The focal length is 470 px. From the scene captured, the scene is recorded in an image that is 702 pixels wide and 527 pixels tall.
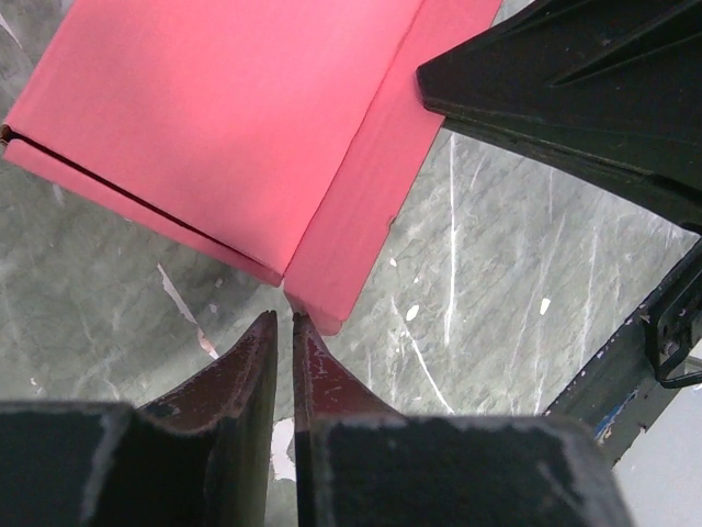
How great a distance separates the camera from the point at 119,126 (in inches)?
4.25

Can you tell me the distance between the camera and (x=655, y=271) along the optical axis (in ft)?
1.21

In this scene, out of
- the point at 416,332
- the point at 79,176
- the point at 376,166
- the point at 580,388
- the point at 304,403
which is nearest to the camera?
the point at 304,403

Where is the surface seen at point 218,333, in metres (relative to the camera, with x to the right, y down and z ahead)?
(-0.047, 0.025, 0.165)

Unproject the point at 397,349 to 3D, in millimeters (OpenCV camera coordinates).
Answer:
(21, 40, 222)

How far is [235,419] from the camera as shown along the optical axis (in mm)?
69

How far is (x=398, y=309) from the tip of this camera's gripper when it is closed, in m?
0.08

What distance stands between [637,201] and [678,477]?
501 millimetres

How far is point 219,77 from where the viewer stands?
0.12 metres

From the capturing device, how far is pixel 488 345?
0.26 meters

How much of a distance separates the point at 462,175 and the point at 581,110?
0.11 meters

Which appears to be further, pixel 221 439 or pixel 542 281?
pixel 542 281

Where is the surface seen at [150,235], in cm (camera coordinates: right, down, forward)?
(-6.3, -0.9, 14.4)

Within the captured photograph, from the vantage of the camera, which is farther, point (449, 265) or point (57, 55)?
point (449, 265)

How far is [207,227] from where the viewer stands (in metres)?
0.13

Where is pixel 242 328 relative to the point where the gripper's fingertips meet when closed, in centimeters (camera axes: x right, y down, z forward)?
(-1.9, 0.6, 2.3)

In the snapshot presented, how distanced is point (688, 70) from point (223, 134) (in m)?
0.11

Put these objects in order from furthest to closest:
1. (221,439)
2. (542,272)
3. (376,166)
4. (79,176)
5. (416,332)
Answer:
1. (542,272)
2. (416,332)
3. (376,166)
4. (79,176)
5. (221,439)

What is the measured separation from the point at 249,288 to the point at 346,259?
0.05 meters

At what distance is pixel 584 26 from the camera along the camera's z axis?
0.12 metres

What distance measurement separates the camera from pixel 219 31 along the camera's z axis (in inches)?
4.64

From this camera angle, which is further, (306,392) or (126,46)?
(126,46)

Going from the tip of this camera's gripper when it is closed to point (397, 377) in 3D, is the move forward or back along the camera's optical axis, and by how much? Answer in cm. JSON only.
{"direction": "forward", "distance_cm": 7.8}

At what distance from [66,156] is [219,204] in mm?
39

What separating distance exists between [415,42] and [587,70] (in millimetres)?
50

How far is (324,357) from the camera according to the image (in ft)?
0.34

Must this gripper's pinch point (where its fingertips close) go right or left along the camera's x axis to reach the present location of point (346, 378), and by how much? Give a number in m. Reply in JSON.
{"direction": "right", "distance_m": 0.020}
